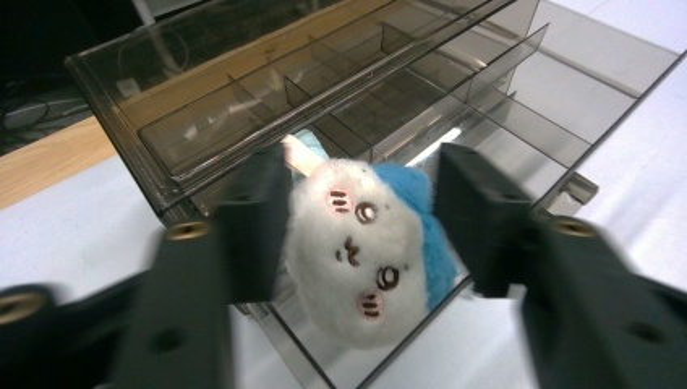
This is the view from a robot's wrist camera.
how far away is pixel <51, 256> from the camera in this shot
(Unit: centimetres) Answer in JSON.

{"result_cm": 22.4}

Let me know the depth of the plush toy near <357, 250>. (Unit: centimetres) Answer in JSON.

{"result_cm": 10.7}

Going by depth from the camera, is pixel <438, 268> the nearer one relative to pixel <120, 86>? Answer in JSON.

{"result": true}

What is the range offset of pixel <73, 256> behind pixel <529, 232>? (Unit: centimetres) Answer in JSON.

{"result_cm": 14.6}

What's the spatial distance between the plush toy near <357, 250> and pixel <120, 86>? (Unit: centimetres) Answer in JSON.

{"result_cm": 16.6}

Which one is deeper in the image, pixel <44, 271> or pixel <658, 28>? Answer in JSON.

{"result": "pixel <658, 28>"}

